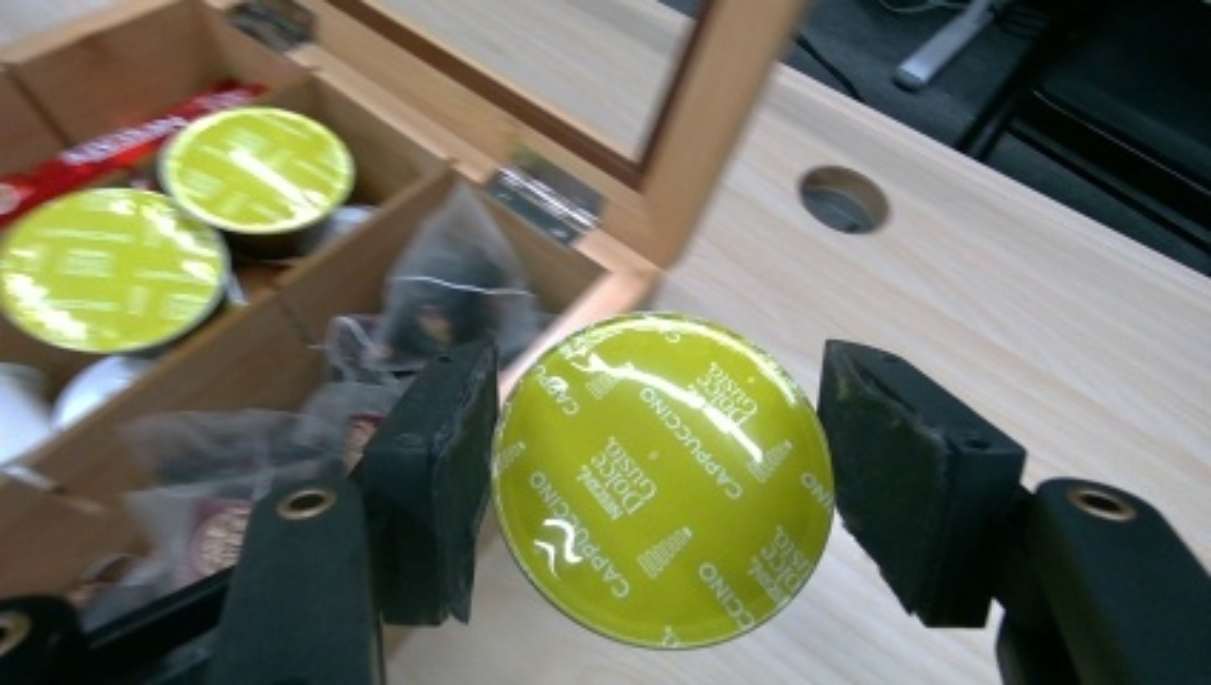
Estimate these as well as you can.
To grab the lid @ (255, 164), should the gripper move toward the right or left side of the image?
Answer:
left
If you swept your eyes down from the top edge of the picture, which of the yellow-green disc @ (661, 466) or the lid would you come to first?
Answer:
the lid
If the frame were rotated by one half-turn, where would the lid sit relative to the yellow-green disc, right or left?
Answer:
right
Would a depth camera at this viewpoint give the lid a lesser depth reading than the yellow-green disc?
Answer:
no
